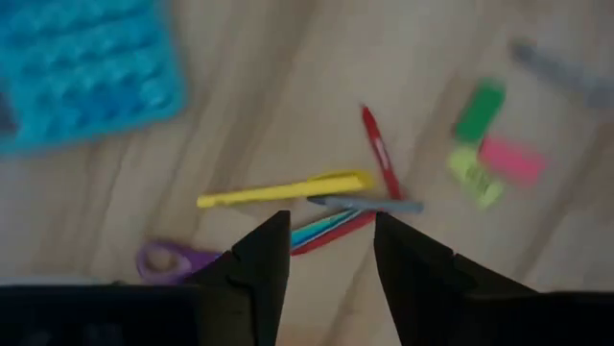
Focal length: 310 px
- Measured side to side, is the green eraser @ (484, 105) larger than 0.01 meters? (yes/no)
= yes
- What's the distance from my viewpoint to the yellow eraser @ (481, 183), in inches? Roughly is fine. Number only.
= 10
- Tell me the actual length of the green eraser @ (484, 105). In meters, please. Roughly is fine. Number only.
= 0.05
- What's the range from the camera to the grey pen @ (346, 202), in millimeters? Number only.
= 239
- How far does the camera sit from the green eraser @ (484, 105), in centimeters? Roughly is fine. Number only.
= 23
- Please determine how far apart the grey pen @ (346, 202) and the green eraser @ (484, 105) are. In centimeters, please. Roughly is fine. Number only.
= 13
